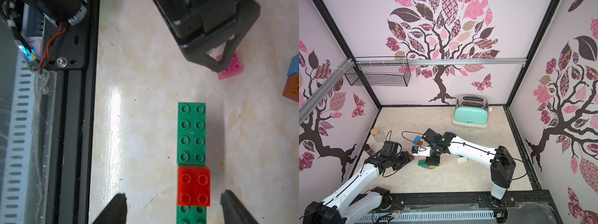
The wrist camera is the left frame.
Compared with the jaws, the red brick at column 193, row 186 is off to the right.
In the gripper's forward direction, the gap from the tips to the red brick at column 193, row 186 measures 2.0 inches.
